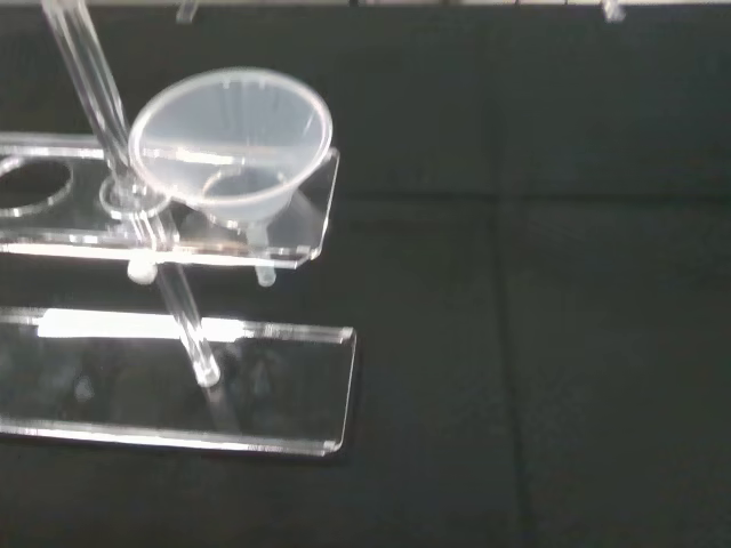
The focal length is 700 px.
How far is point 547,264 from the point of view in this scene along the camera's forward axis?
1.814 feet

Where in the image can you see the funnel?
[231, 137]

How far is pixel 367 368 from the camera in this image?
49.3cm

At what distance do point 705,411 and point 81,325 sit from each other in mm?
443

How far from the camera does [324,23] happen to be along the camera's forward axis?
797 mm

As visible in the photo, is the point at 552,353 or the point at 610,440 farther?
the point at 552,353

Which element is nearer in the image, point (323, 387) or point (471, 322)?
point (323, 387)

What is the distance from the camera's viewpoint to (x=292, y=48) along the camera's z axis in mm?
764

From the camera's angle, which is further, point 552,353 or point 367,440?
point 552,353

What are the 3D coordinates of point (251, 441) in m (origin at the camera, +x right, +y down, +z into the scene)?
(-0.077, 0.109, 0.458)

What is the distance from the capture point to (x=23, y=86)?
2.389ft

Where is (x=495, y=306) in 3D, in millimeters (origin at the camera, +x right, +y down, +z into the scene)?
(95, 24, 526)

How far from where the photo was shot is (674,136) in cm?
65.3

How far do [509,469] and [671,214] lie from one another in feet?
0.914

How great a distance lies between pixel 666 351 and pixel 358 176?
11.53 inches

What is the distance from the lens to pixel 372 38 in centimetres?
77.5

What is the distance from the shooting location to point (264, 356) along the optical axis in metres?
0.500

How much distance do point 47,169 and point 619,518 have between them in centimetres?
38.4
